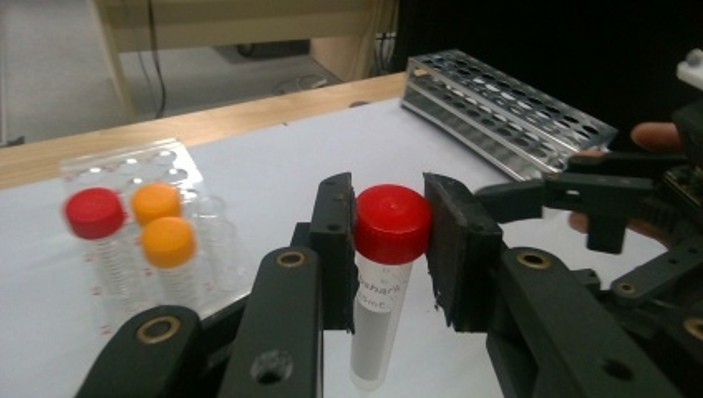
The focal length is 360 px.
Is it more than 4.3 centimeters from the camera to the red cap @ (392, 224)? Yes
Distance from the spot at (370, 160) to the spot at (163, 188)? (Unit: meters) Just about 0.279 meters.
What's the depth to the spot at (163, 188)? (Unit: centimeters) Looks like 16.8 centimeters.
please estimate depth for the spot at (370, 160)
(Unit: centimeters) Around 42.1 centimeters.
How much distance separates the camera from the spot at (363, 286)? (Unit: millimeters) Depth: 113 millimeters.
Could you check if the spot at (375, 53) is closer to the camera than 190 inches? Yes
